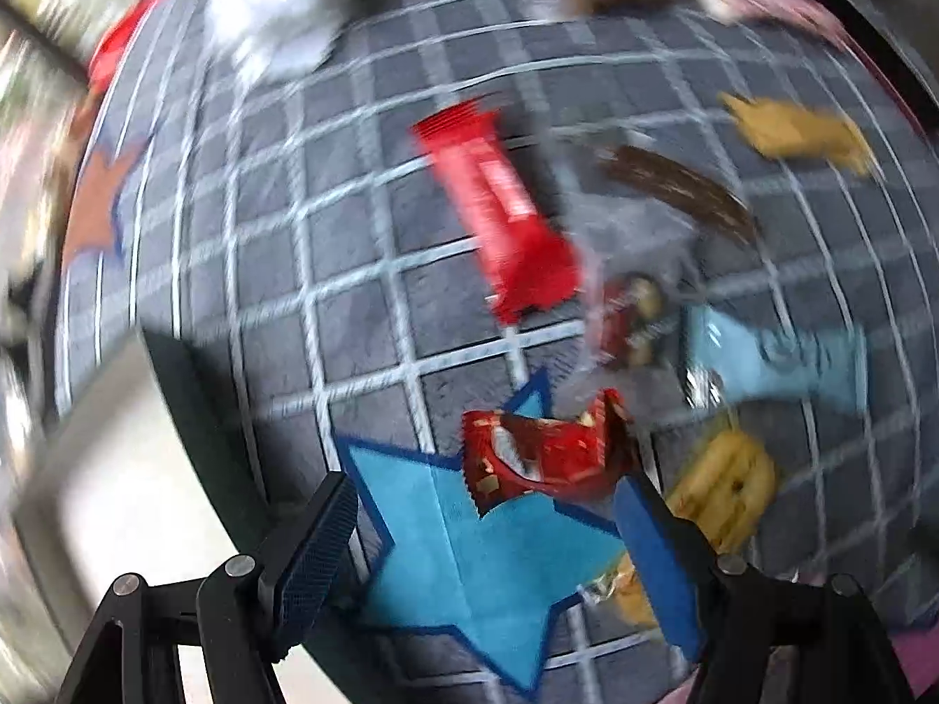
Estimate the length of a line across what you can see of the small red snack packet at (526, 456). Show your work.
Actual size ≈ 5.6 cm
Edge pixels: (461, 467), (631, 440)
Size in the image = √((631 − 461)² + (467 − 440)²) = 172 px
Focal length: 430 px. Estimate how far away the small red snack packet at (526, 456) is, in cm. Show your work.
Distance = focal length × actual size / size in the image = 430 × 5.6 / 172 = 14.0 cm
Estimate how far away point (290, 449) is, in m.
0.150
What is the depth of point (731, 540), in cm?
12.2
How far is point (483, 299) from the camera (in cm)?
14.8
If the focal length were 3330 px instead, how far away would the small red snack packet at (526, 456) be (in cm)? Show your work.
Distance = focal length × actual size / size in the image = 3330 × 5.6 / 172 = 108.4 cm
